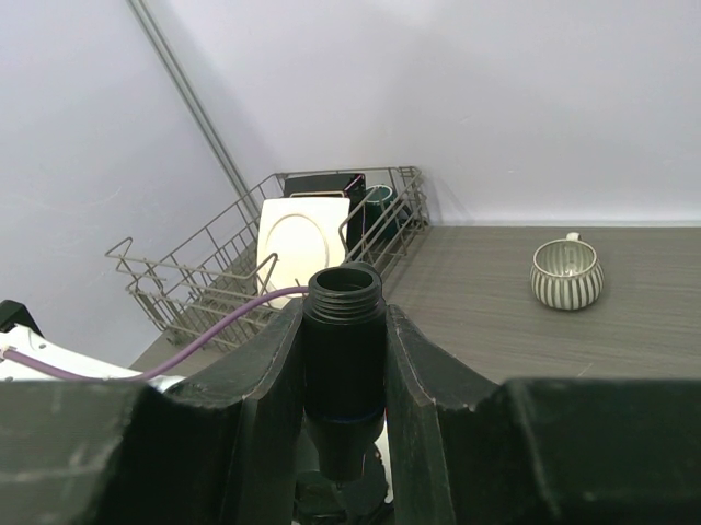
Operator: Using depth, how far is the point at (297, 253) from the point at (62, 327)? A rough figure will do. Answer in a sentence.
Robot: The estimated distance from the point at (62, 327) to the point at (297, 253) is 0.53 m.
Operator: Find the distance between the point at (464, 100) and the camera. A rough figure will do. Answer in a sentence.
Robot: In camera coordinates, the point at (464, 100) has a depth of 0.76 m.
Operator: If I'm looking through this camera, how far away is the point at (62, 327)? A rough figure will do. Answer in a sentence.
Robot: The camera's distance to the point at (62, 327) comes out to 0.88 m.
